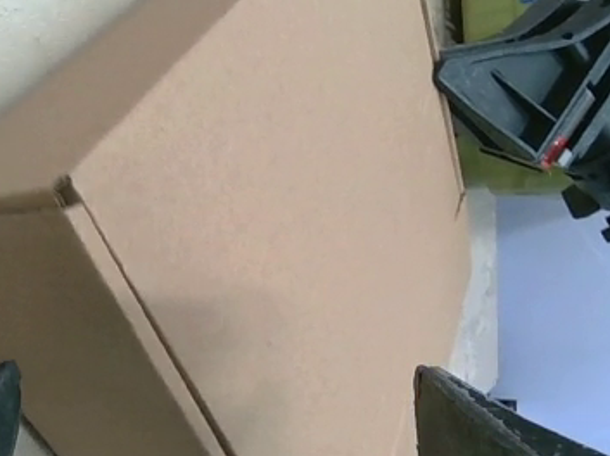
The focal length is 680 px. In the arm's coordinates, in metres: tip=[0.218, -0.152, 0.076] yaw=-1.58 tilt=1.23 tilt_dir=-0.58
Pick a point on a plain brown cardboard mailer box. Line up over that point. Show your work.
Plain brown cardboard mailer box: at (208, 232)
Going straight down, the gripper lands at: (200, 378)
Gap right in the image ~ 0.004 m
Gap up in the image ~ 0.033 m
Image right, in the arm's axes = (cos(yaw), sin(yaw)) = (cos(-1.58), sin(-1.58)) = (-0.009, -1.000)
Image up, in the arm's axes = (-sin(yaw), cos(yaw)) = (1.000, -0.009)
Move = gap right * image right + gap up * image up = 0.004 * (-0.009, -1.000) + 0.033 * (1.000, -0.009) = (0.033, -0.004) m
New position = tip + move = (0.218, -0.152) + (0.033, -0.004) = (0.251, -0.156) m
Length of the move = sqrt(0.033**2 + (-0.004)**2) = 0.033 m
Already lined up (within 0.02 m)? 0.033 >= 0.02, so no
